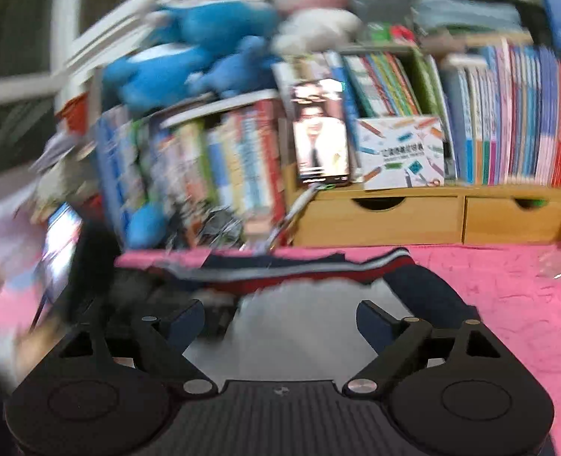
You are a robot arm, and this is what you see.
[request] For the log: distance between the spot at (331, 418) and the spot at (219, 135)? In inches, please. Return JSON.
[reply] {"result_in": 18}
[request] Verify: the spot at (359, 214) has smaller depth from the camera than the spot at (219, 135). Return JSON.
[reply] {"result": true}
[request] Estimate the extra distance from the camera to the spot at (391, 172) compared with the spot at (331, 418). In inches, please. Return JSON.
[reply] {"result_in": 11}
